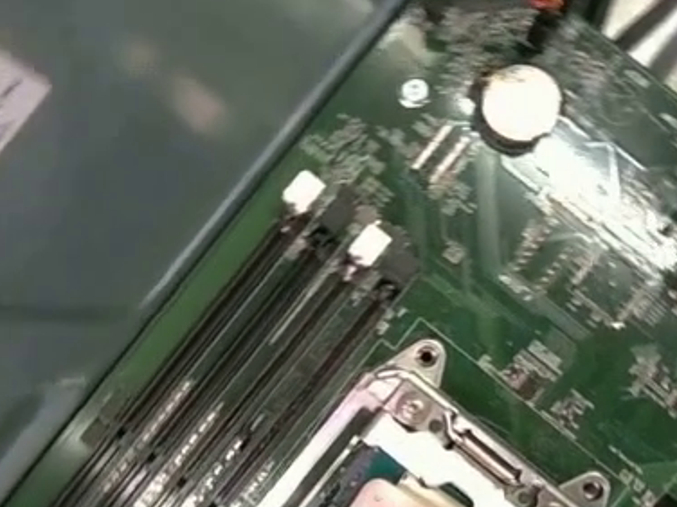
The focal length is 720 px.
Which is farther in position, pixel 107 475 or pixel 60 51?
pixel 107 475

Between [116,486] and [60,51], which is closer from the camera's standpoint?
[60,51]

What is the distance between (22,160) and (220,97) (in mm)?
50

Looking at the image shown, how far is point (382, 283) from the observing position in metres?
0.17

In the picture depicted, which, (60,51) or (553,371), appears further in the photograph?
(553,371)

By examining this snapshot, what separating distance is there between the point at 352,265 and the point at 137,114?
78mm

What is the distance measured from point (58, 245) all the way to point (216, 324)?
0.07 meters

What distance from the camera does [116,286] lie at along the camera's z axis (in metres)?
0.16

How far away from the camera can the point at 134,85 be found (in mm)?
108

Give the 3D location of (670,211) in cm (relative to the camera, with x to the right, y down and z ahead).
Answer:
(8.8, -1.1, 18.7)

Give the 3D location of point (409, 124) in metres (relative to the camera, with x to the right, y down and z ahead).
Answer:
(0.019, -0.034, 0.192)

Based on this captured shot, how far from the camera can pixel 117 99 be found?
107 mm

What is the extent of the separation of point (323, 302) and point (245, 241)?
26mm

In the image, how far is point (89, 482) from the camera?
0.608ft

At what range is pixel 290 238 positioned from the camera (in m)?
0.19

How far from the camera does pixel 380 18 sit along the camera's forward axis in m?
0.19

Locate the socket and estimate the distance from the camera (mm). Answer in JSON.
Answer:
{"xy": [505, 468], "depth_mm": 177}

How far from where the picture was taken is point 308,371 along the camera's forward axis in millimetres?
185
